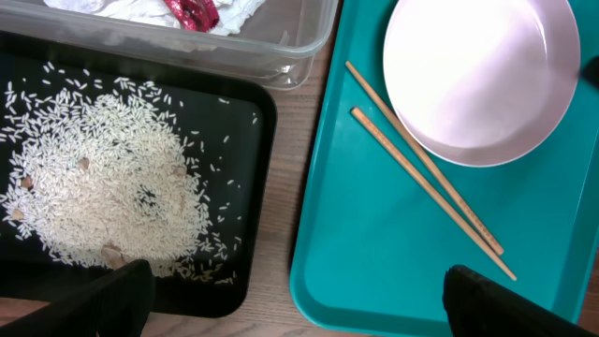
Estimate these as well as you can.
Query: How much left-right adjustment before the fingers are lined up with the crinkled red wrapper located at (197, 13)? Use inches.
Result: Left 3.0 inches
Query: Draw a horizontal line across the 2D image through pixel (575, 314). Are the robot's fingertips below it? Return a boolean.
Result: False
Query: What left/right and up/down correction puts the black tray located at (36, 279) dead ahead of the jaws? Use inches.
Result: Left 8.6 inches; down 4.7 inches
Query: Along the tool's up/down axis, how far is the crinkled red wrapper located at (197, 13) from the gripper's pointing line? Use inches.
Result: Up 3.0 inches
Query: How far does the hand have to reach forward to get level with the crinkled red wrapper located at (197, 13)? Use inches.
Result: Approx. 7.1 inches
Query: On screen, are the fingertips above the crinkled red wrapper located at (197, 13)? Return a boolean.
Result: False
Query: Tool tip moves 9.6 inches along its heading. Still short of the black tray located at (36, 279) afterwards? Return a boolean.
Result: False
